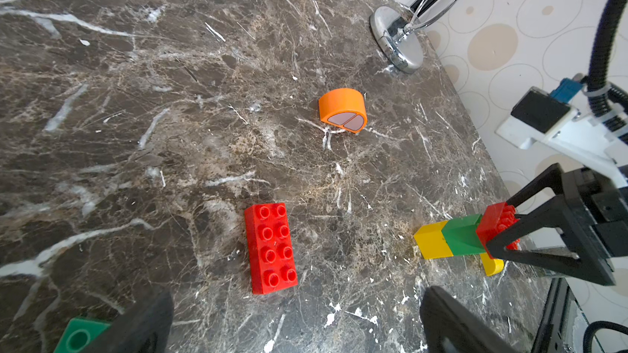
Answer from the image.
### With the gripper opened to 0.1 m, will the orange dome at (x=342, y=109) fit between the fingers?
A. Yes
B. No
A

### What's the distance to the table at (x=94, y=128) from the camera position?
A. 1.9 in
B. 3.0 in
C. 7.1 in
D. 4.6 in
C

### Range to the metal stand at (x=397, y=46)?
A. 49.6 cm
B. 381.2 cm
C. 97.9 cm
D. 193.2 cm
A

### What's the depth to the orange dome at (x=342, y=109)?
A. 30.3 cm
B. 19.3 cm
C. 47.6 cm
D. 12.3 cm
A

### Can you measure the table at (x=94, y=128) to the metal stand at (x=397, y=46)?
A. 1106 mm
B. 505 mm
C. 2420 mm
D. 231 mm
B

